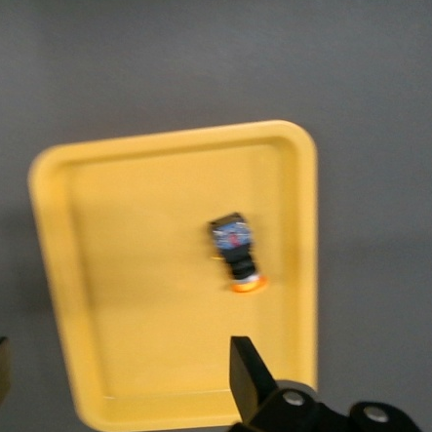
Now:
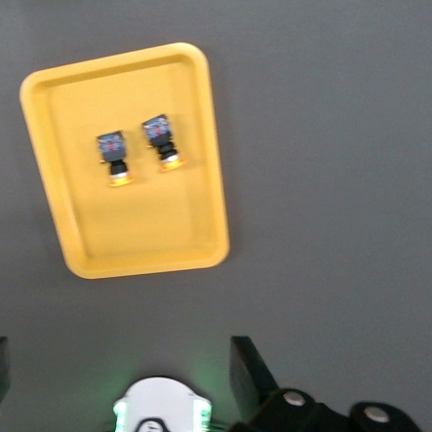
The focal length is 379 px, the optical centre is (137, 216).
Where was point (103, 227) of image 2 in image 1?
[134, 359]
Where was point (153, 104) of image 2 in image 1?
[223, 198]
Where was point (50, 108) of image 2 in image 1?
[71, 196]
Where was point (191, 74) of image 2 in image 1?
[284, 162]
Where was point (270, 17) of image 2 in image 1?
[398, 93]
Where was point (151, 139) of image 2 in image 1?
[223, 251]
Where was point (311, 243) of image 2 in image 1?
[419, 387]
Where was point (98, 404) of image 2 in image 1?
out of view
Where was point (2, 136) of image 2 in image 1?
out of view
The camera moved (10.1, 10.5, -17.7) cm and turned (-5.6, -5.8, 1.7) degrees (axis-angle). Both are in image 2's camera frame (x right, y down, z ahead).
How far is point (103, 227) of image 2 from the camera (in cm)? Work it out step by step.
Same point in image 1: (134, 359)
Lens distortion: small
Corrected for the turn = (134, 359) rotated by (5.6, 5.8, -1.7) degrees = (176, 318)
Parallax in y = 318 - 227 = 91 px
Pixels from centre = 318 - 216 = 102 px
Depth = (focal length * move down - pixels from centre * move ahead) / parallax = (379 * 10.5 - 102 * (-17.7)) / 91 = (3979.5 - (-1805.4)) / 91 = 5784.9 / 91 = 63.6 cm
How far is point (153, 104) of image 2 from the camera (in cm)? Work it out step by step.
Same point in image 1: (223, 198)
Lens distortion: small
Corrected for the turn = (223, 198) rotated by (5.6, 5.8, -1.7) degrees = (264, 156)
Parallax in x = 264 - 153 = 111 px
Pixels from centre = 264 - 137 = 127 px
Depth = (focal length * move right - pixels from centre * move ahead) / parallax = (379 * 10.1 - 127 * (-17.7)) / 111 = (3827.9 - (-2247.9)) / 111 = 6075.8 / 111 = 54.7 cm
